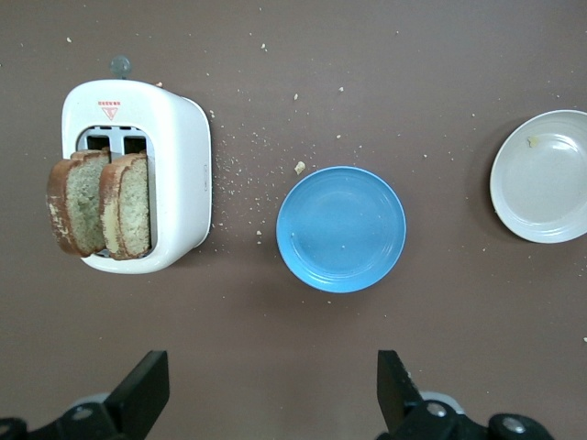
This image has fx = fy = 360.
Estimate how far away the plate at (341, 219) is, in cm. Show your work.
Real size ≈ 19.6 cm
Opposite edges: (277, 229), (405, 229)
Apparent size = 405 - 277 = 128 px
Distance = focal length · real size / apparent size = 360 · 19.6 / 128 = 55.1 cm
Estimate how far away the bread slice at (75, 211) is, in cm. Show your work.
Real size ≈ 10.3 cm
Opposite edges: (74, 254), (78, 151)
Apparent size = √((78 - 74)² + (254 - 151)²) = 103 px
Distance = focal length · real size / apparent size = 360 · 10.3 / 103 = 36.0 cm
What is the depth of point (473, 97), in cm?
52.5
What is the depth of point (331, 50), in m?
0.517
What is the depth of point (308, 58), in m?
0.519
